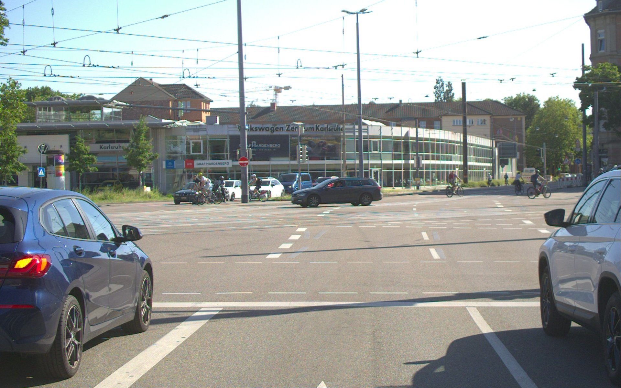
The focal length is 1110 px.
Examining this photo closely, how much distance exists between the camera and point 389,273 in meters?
18.4

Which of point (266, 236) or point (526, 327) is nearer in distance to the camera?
point (526, 327)

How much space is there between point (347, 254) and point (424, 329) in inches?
445

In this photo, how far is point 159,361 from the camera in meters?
9.40

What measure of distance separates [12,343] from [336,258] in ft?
46.5

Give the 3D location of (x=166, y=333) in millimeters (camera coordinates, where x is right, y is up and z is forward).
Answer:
(-1424, -1433, 11103)

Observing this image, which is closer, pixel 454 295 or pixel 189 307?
pixel 189 307

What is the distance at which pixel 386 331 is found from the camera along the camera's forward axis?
1143 centimetres

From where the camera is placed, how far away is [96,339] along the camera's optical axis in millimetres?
9970

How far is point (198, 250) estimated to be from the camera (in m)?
24.5

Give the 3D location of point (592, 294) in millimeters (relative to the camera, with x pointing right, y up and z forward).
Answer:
(2376, -869, 9271)

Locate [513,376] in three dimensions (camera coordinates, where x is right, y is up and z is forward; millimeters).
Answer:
(1621, -1471, 8779)

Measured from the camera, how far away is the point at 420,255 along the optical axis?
75.2 ft

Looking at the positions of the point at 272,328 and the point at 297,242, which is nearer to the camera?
the point at 272,328

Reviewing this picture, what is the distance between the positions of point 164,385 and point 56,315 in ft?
3.40

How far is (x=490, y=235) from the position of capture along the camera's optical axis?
28981 millimetres

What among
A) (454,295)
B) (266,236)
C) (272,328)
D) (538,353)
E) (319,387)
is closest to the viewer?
(319,387)

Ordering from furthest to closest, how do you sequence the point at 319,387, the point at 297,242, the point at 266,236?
the point at 266,236
the point at 297,242
the point at 319,387

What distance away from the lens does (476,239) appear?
2783cm

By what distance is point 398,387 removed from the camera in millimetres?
8304

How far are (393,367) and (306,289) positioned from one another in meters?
6.44

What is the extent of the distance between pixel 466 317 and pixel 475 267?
293 inches

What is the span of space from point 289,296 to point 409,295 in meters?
1.68
